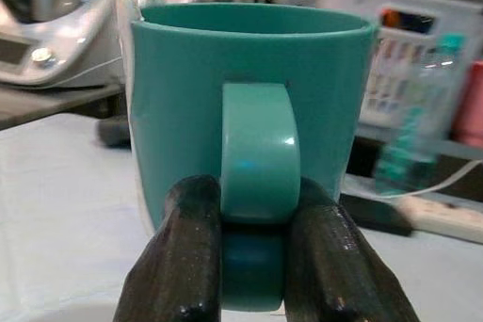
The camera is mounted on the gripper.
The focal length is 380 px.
What would you say the width of the handle at (259, 163) is, in centimetres? Digits only.
1.5
What distance separates the handle at (259, 163) from the camera, in centimetres? Digits only.
7.5
